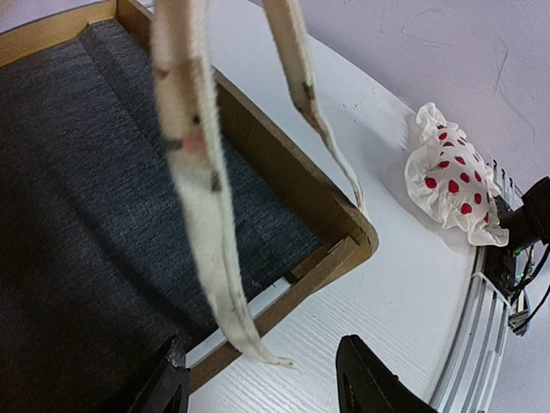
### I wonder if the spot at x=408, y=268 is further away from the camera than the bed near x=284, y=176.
Yes.

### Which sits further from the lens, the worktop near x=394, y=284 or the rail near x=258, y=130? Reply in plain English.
The worktop is further away.

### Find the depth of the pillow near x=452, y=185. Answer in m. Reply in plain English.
Looks like 0.335 meters.

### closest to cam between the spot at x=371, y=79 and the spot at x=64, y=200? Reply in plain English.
The spot at x=64, y=200 is nearer the lens.

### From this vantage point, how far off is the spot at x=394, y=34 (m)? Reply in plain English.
Close to 0.462 meters.

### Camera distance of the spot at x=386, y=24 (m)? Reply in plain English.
It's about 0.458 meters away.

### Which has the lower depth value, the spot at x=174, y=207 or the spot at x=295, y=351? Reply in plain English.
It looks like the spot at x=174, y=207 is nearer.

